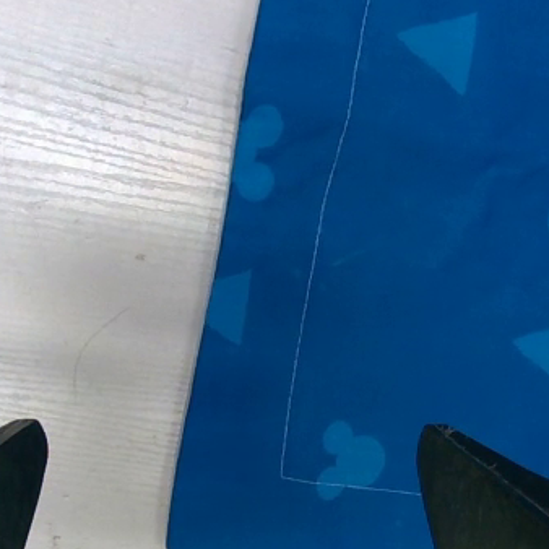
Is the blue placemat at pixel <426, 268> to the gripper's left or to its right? Right
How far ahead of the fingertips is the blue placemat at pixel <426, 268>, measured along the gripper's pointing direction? Approx. 4.8 inches
